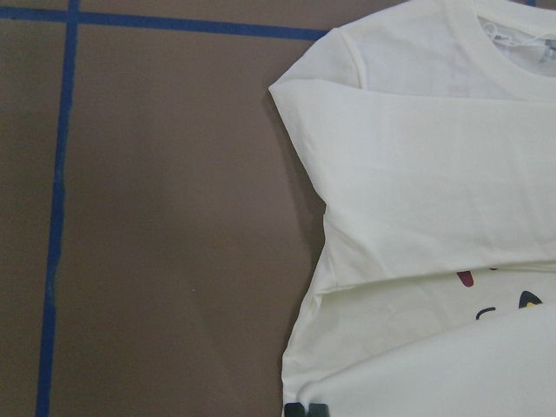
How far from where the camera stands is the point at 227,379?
327mm

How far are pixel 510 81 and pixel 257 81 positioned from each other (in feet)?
0.733

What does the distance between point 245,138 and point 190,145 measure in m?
0.046

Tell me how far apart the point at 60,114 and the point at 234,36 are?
158 millimetres

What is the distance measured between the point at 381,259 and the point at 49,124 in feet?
0.972

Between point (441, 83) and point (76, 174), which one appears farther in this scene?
point (441, 83)

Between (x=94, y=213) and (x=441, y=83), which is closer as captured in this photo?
(x=94, y=213)

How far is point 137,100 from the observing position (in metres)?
0.335

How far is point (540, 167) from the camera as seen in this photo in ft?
1.153

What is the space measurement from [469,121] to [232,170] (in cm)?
20.9

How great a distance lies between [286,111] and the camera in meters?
0.341

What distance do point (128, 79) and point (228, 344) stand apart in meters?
0.234

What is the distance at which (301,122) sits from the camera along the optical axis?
1.119 ft

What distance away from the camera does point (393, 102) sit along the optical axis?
34.7 cm

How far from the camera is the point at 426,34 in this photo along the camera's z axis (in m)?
0.354

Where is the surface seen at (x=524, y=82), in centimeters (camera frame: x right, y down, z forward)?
(21.8, -11.4, 35.7)

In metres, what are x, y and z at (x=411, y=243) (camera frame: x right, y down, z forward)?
(0.113, 0.028, 0.343)

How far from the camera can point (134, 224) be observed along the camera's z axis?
32.9cm

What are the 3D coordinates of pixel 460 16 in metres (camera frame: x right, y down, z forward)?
(0.162, -0.173, 0.358)

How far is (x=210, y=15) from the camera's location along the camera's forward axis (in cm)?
34.5
